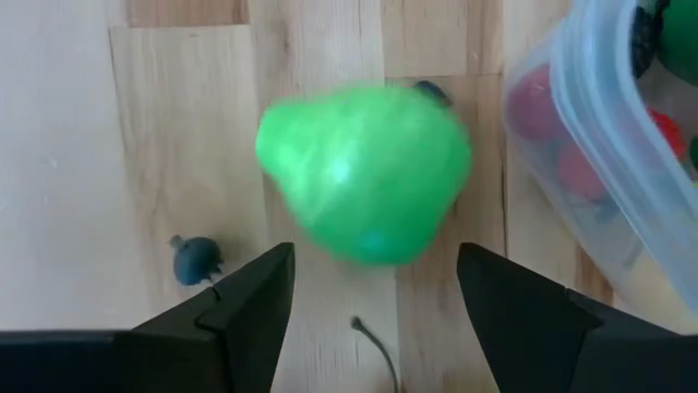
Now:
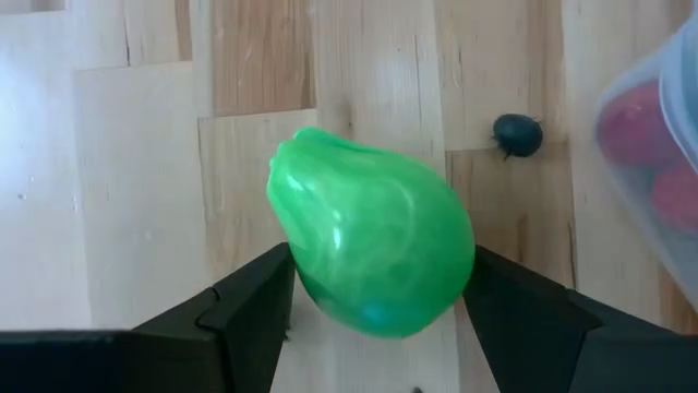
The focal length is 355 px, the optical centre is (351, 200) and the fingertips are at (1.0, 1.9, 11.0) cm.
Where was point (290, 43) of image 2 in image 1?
out of view
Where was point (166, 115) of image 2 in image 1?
[67, 20]
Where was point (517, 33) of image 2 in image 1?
out of view
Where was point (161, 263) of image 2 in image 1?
[72, 196]
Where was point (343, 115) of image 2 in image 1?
[279, 34]
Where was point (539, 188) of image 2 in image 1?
[475, 119]
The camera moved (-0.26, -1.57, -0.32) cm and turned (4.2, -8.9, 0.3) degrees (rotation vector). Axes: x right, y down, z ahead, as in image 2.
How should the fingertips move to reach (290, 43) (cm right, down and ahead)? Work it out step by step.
Same point in image 1: out of view, so can't triangulate
Depth ≈ 12.3 cm
Right of the camera = (x - centre x) × depth / focal length = (290 - 351) × 12.3 / 355 = -2.1 cm
Down from the camera = (y - centre y) × depth / focal length = (43 - 200) × 12.3 / 355 = -5.4 cm
Offset = (right, down, depth) - fingertips = (-2.1, -5.4, 12.3) - (1.0, 1.9, 11.0) = (-3.1, -7.3, 1.3) cm
Between the fingers? no
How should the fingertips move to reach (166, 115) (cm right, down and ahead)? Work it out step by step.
Same point in image 1: (67, 20)
Lens distortion: small
Without the rotation = (67, 20) rotated by (-4.2, 8.9, -0.3) degrees = (154, 69)
Disparity in y = 69 - 115 = -46 px
Pixels from centre = 69 - 200 = -131 px
Depth = (focal length × move down - pixels from centre × move ahead) / disparity = (355 × (-1.57) - (-131) × (-0.32)) / (-46) = (-557.35 - 41.92) / (-46) = -599.27 / (-46) = 13.0 cm
Right of the camera = (x - centre x) × depth / focal length = (166 - 351) × 13.0 / 355 = -6.8 cm
Down from the camera = (y - centre y) × depth / focal length = (115 - 200) × 13.0 / 355 = -3.1 cm
Offset = (right, down, depth) - fingertips = (-6.8, -3.1, 13.0) - (1.0, 1.9, 11.0) = (-7.8, -5.0, 2.0) cm
Between the fingers? no
